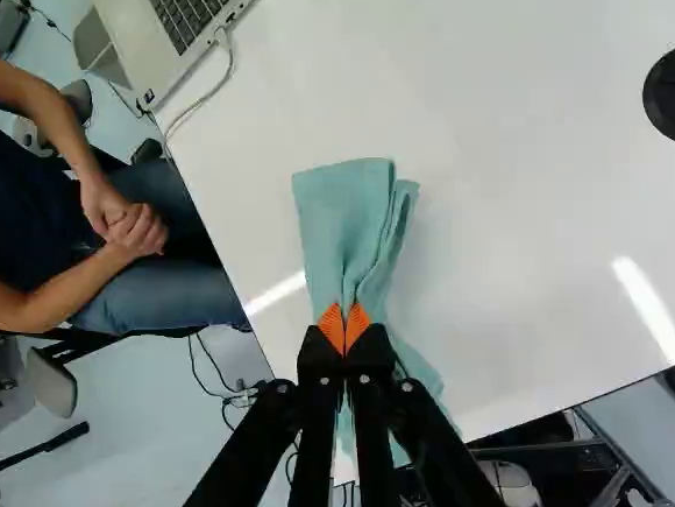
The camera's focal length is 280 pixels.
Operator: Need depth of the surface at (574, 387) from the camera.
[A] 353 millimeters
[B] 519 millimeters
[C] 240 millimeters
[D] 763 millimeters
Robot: C
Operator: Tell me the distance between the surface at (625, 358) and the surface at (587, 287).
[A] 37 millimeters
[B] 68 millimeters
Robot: B
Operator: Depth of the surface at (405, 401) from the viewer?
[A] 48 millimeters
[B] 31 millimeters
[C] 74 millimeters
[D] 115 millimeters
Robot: D
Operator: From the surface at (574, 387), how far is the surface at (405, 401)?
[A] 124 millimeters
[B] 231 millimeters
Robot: B
